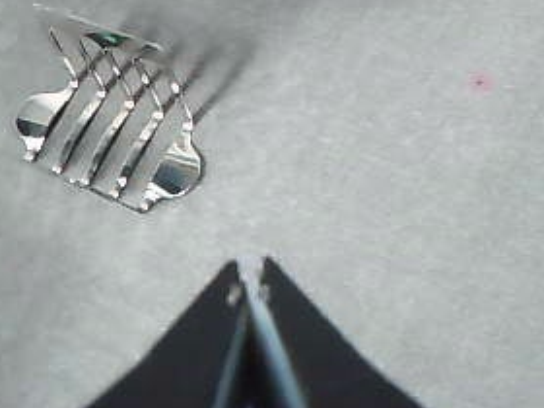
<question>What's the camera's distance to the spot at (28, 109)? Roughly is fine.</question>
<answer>Roughly 19 in from the viewpoint.</answer>
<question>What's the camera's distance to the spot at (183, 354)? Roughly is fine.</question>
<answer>Roughly 4 in from the viewpoint.</answer>
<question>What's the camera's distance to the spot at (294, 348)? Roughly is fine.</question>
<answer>Roughly 4 in from the viewpoint.</answer>
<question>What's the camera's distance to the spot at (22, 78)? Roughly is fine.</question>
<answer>Roughly 19 in from the viewpoint.</answer>
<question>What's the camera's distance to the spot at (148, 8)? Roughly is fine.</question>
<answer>Roughly 19 in from the viewpoint.</answer>
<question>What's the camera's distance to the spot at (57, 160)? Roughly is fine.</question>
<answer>Roughly 18 in from the viewpoint.</answer>
